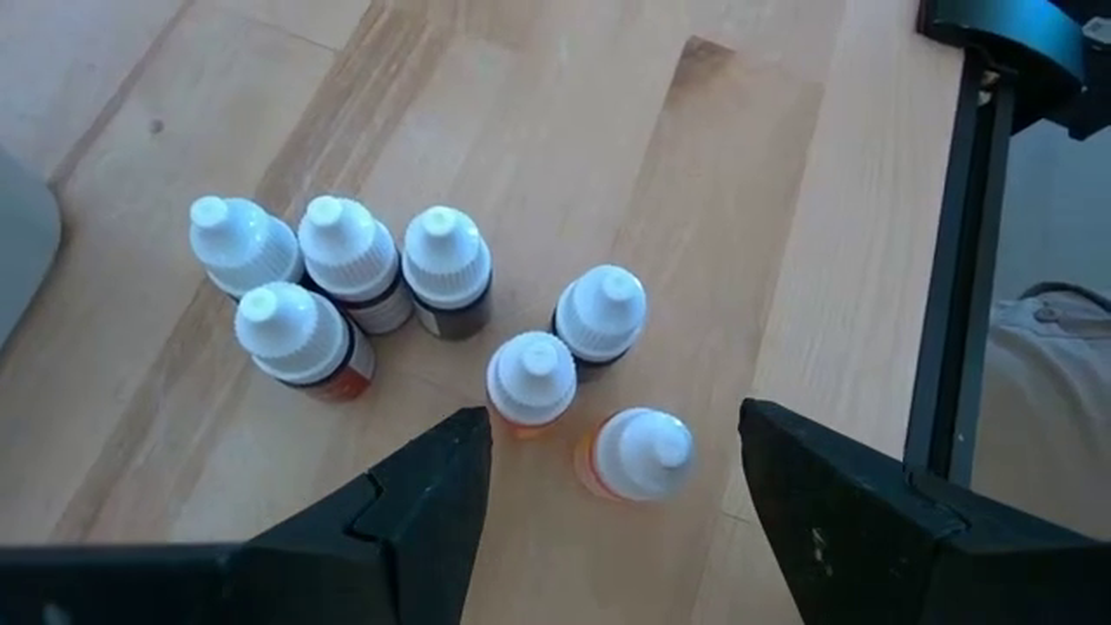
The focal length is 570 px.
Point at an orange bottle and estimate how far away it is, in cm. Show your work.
Pixel: (641, 455)
Opposite edges: (634, 410), (634, 500)
Size in the image = 500 - 410 = 90 px
Actual size ≈ 1.6 cm
Distance from the camera = focal length * actual size / size in the image = 570 * 1.6 / 90 = 10.1 cm
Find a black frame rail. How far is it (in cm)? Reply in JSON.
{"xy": [955, 261], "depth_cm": 16.7}
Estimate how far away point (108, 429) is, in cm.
12.7
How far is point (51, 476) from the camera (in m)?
0.123
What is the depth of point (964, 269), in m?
0.167
